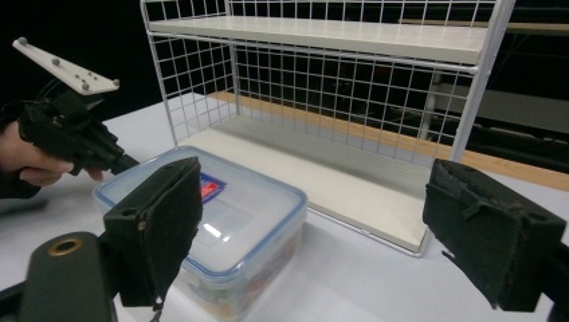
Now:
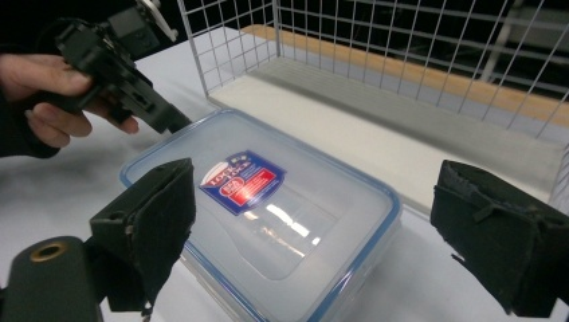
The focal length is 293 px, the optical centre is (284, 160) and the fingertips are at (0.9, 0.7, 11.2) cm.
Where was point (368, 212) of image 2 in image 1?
[280, 208]
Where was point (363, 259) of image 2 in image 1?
[270, 237]
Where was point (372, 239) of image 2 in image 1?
[279, 224]
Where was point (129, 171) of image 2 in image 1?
[103, 189]
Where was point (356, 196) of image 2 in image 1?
[273, 198]
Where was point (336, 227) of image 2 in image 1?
[251, 221]
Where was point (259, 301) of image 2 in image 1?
[202, 261]
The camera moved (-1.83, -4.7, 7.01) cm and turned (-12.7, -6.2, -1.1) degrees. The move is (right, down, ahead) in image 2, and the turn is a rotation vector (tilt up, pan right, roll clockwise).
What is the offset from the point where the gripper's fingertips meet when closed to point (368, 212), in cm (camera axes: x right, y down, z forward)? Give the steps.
Match in image 1: (280, 208)
Lens distortion: small
Without the rotation = (280, 208) rotated by (12.7, 6.2, 1.1) degrees = (311, 143)
Disparity in y = 143 - 212 = -69 px
Pixels from centre = 143 - 160 = -17 px
Depth = (focal length · move down - pixels from centre · move ahead) / disparity = (293 · (-4.7) - (-17) · 7.01) / (-69) = (-1377.1 - (-119.17)) / (-69) = -1257.93 / (-69) = 18.2 cm
Right of the camera = (x - centre x) · depth / focal length = (368 - 284) · 18.2 / 293 = 5.2 cm
Down from the camera = (y - centre y) · depth / focal length = (212 - 160) · 18.2 / 293 = 3.2 cm
From the fingertips = (right, down, depth) - fingertips = (5.2, 3.2, 18.2) - (0.9, 0.7, 11.2) = (4.3, 2.5, 7.0) cm
Would the fingertips close on that exact spot? no
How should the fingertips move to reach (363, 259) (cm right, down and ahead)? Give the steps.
Match in image 1: (270, 237)
Lens distortion: small
Without the rotation = (270, 237) rotated by (12.7, 6.2, 1.1) degrees = (301, 170)
Disparity in y = 170 - 259 = -89 px
Pixels from centre = 170 - 160 = 10 px
Depth = (focal length · move down - pixels from centre · move ahead) / disparity = (293 · (-4.7) - 10 · 7.01) / (-89) = (-1377.1 - 70.1) / (-89) = -1447.2 / (-89) = 16.3 cm
Right of the camera = (x - centre x) · depth / focal length = (363 - 284) · 16.3 / 293 = 4.4 cm
Down from the camera = (y - centre y) · depth / focal length = (259 - 160) · 16.3 / 293 = 5.5 cm
From the fingertips = (right, down, depth) - fingertips = (4.4, 5.5, 16.3) - (0.9, 0.7, 11.2) = (3.5, 4.8, 5.1) cm
Would the fingertips close on that exact spot? no
